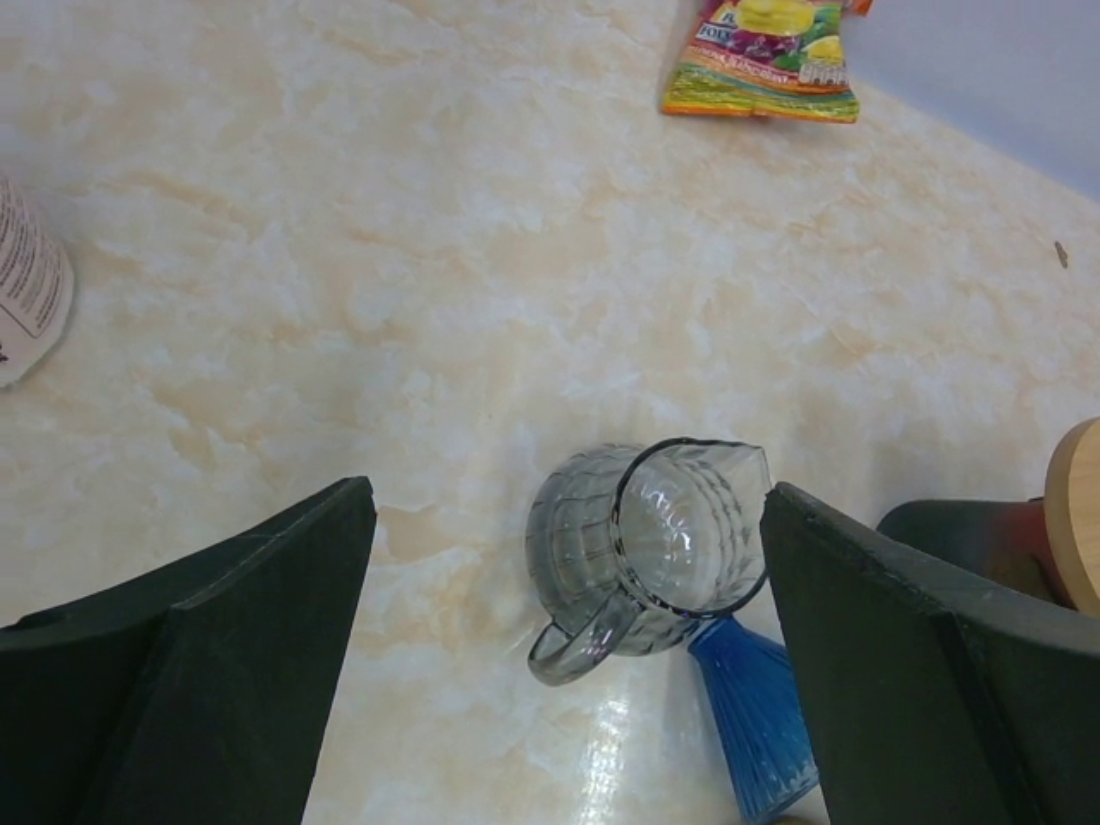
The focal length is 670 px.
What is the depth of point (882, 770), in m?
0.09
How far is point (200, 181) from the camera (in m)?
0.36
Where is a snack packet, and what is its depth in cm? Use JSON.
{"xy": [758, 55], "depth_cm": 45.3}
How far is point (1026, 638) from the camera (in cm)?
6.6
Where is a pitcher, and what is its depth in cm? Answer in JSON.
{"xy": [643, 537], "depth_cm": 28.4}
